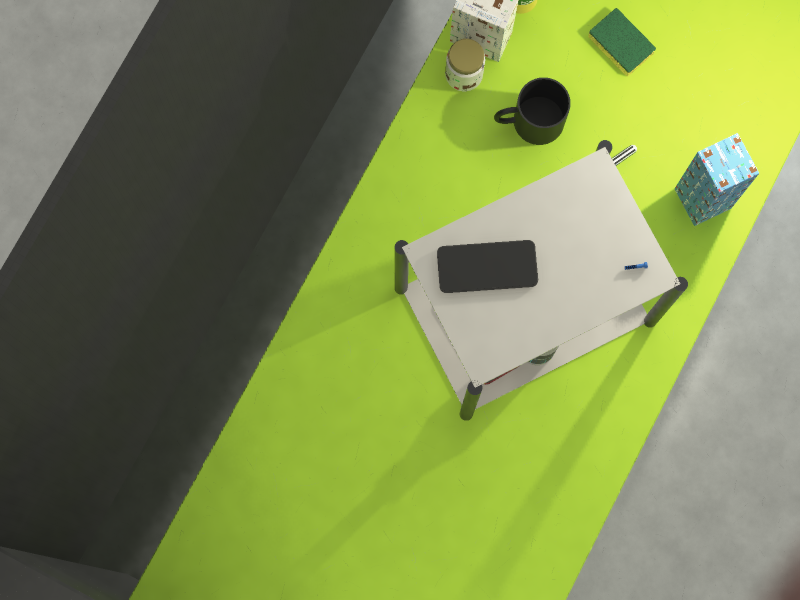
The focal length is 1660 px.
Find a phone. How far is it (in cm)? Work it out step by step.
Pixel: (487, 266)
Opposite edges: (438, 270), (536, 263)
Size in the image = sqrt((536 - 438)^2 + (270 - 263)^2) = 98 px
Actual size: about 14.5 cm
Depth = focal length * actual size / size in the image = 1660 * 14.5 / 98 = 245.6 cm
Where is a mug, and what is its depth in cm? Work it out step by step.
Pixel: (539, 111)
Opposite edges: (518, 133), (564, 88)
Size in the image = sqrt((564 - 518)^2 + (133 - 88)^2) = 64 px
Actual size: about 10.4 cm
Depth = focal length * actual size / size in the image = 1660 * 10.4 / 64 = 269.8 cm
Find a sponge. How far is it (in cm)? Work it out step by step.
Pixel: (621, 42)
Opposite edges: (601, 21), (642, 63)
Size in the image = sqrt((642 - 601)^2 + (63 - 21)^2) = 59 px
Actual size: about 10.0 cm
Depth = focal length * actual size / size in the image = 1660 * 10.0 / 59 = 281.4 cm
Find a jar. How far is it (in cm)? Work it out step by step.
Pixel: (465, 65)
Opposite edges: (446, 63), (483, 66)
Size in the image = sqrt((483 - 446)^2 + (66 - 63)^2) = 37 px
Actual size: about 6.2 cm
Depth = focal length * actual size / size in the image = 1660 * 6.2 / 37 = 278.2 cm
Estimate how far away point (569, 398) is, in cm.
270.8
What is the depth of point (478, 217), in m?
2.46
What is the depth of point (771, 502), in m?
3.49
